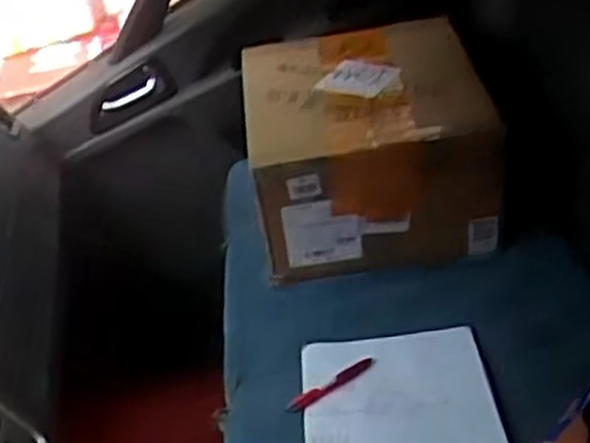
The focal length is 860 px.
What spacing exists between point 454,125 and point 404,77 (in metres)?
0.132

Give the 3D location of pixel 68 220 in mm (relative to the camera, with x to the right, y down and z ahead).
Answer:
(-399, -2, 1511)

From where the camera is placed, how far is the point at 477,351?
991mm

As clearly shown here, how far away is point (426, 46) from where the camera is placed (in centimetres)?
123.1

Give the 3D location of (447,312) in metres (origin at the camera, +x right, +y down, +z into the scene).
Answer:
(0.188, 0.112, 1.050)

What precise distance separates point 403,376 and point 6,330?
61.5cm

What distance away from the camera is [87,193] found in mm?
1482

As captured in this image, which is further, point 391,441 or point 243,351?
point 243,351

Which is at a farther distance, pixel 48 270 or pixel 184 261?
pixel 184 261

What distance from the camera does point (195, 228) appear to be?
165.6cm

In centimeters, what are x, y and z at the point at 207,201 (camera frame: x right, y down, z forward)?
(-16.6, -3.7, 162.3)

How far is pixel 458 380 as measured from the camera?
0.944 m

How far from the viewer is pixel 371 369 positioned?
38.81 inches

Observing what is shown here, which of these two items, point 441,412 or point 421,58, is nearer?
point 441,412

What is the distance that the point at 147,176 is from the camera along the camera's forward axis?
1510 millimetres

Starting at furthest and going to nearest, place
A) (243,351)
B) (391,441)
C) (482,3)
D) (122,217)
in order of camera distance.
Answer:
(122,217) > (482,3) > (243,351) > (391,441)

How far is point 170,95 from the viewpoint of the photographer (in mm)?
1418

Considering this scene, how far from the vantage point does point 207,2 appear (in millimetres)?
1350

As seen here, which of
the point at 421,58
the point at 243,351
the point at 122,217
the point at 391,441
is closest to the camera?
the point at 391,441

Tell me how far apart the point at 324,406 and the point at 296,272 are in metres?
0.244

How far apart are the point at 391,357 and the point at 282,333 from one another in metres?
0.150

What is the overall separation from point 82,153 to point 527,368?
31.76 inches

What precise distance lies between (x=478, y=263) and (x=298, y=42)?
0.449 m
